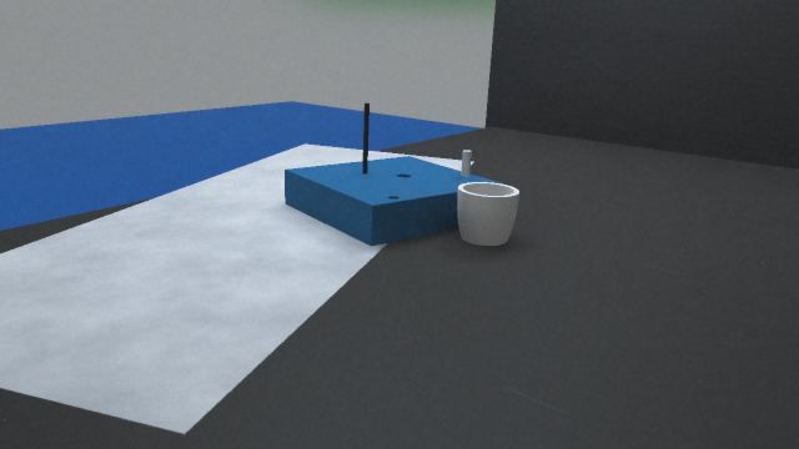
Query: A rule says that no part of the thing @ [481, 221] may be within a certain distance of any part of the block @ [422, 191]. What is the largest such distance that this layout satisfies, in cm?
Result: 0.6
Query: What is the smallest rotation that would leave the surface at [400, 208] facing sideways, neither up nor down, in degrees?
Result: 1
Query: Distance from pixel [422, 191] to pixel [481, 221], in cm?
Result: 6.5
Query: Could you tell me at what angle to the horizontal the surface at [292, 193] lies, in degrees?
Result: 90
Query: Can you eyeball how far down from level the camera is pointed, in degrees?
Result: 17
